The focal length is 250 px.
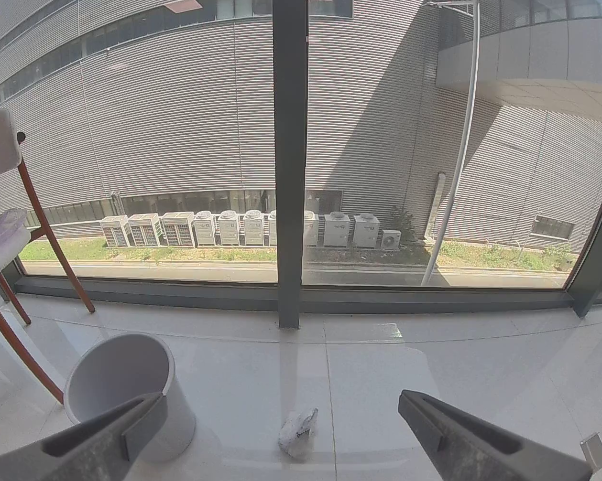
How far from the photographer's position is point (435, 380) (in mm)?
600

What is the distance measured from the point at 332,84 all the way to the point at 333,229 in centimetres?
43.1

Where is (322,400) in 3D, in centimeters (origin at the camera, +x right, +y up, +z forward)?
(6.2, -40.2, 55.3)

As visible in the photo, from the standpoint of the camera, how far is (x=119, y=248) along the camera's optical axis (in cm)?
82.1

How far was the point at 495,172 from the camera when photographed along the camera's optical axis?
72.6 centimetres

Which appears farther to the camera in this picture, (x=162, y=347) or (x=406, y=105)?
(x=406, y=105)

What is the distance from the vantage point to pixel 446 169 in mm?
733

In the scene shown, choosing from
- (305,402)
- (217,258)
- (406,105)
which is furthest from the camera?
(217,258)

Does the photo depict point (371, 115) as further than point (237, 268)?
No

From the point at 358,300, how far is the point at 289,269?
31.8 cm

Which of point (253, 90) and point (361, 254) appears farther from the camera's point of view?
point (361, 254)

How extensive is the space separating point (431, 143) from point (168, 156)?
0.79 m

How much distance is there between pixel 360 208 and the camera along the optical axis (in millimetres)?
787

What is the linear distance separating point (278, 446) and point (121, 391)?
0.39m

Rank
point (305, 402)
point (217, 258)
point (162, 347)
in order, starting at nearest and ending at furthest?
point (162, 347) → point (305, 402) → point (217, 258)

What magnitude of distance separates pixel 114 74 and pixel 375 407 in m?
1.19

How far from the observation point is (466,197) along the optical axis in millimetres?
768

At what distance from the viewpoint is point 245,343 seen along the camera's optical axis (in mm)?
711

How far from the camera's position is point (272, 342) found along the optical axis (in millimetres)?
720

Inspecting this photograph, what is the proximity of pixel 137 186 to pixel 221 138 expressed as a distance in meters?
0.33

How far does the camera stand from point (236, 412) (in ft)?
1.67

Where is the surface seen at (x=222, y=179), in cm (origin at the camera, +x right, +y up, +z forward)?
(-23.6, 18.9, 73.1)

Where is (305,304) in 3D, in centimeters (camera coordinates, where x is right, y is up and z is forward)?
(1.7, -21.5, 83.0)
